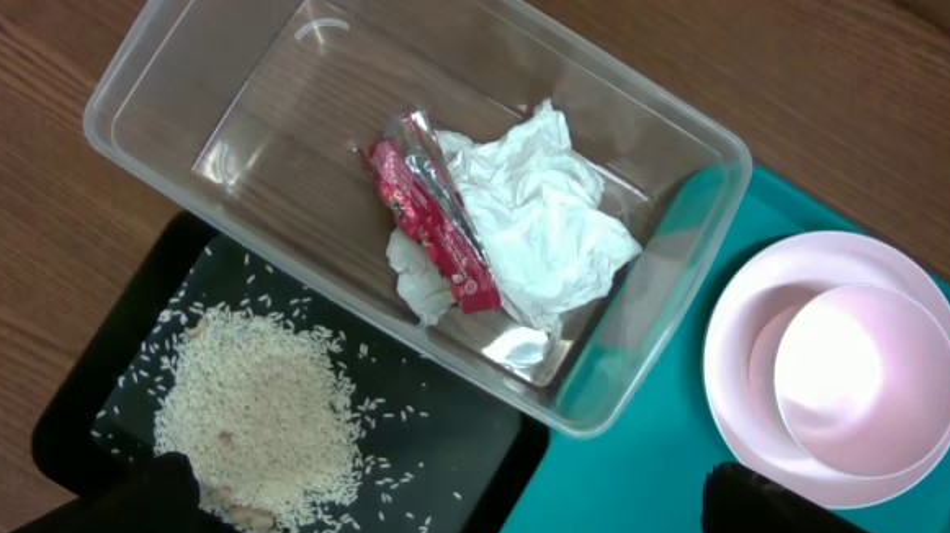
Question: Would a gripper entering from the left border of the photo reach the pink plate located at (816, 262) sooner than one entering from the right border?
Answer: no

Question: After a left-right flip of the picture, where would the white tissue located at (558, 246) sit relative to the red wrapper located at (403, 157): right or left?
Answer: left

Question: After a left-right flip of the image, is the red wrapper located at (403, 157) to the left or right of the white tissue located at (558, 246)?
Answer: right

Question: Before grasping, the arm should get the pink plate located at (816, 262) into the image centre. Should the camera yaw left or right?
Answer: right

